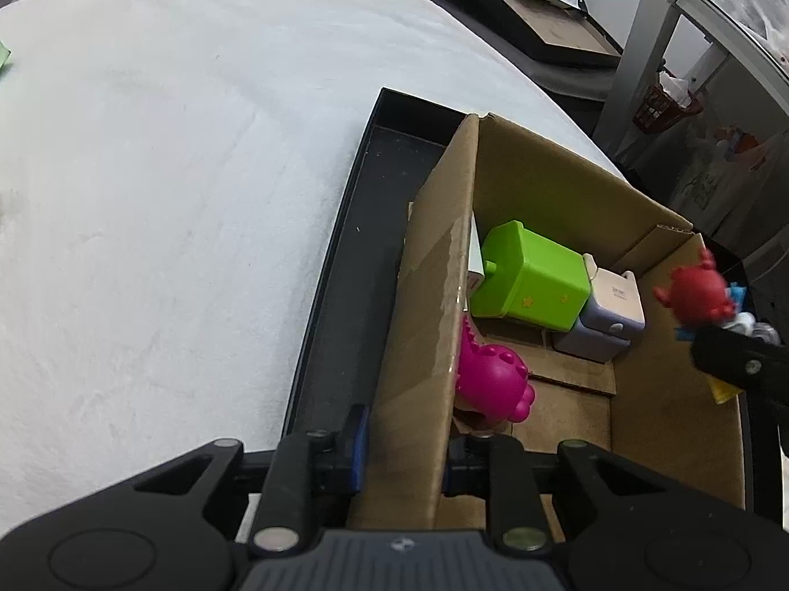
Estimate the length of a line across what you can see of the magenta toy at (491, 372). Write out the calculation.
Real size: about 3.3 cm
Edge pixels: (468, 406), (509, 348)
Apparent size = sqrt((509 - 468)^2 + (406 - 348)^2) = 71 px
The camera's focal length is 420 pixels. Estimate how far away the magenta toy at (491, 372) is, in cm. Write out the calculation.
Distance from the camera = focal length * real size / apparent size = 420 * 3.3 / 71 = 19.5 cm
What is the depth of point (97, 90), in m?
0.236
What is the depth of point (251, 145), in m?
0.254
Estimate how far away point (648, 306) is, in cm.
23.1
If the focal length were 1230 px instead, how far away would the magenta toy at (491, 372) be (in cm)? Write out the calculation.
Distance from the camera = focal length * real size / apparent size = 1230 * 3.3 / 71 = 57.2 cm
